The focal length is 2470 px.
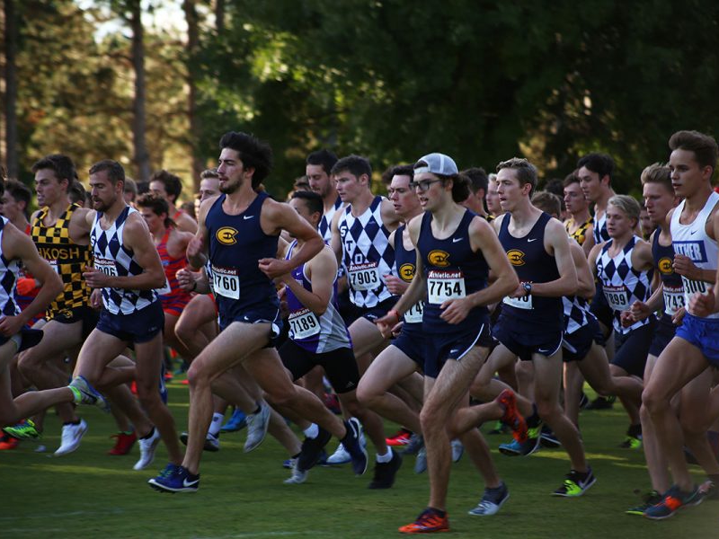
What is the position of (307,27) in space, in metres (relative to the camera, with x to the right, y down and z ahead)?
(-1.04, -4.89, 49.87)

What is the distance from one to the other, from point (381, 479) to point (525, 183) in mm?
2299

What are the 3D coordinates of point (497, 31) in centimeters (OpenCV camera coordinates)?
(241, -416, 4324)

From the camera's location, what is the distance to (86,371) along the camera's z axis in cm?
1746

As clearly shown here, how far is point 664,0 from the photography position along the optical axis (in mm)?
42225

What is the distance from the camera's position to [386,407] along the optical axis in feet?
54.4

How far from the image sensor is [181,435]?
21.5m

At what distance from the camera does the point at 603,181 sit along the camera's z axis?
932 inches

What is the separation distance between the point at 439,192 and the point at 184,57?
4375cm

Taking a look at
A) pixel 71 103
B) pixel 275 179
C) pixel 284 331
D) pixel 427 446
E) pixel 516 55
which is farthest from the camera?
pixel 71 103

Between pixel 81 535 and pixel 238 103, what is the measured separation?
137 feet

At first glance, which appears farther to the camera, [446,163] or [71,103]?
[71,103]

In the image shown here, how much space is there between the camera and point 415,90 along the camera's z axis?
1776 inches

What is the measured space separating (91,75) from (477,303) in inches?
2491

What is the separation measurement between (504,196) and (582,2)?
25.2 meters

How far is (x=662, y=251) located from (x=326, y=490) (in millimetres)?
3025

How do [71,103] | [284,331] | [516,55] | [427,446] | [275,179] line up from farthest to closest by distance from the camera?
[71,103] > [275,179] > [516,55] > [284,331] > [427,446]

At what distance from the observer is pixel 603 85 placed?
1762 inches

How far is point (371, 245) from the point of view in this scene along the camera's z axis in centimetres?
2100

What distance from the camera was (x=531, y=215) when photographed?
57.1 ft

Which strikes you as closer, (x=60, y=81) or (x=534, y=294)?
(x=534, y=294)

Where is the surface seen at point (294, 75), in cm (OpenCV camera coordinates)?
(-137, -408, 5199)

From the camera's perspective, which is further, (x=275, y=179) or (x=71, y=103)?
(x=71, y=103)
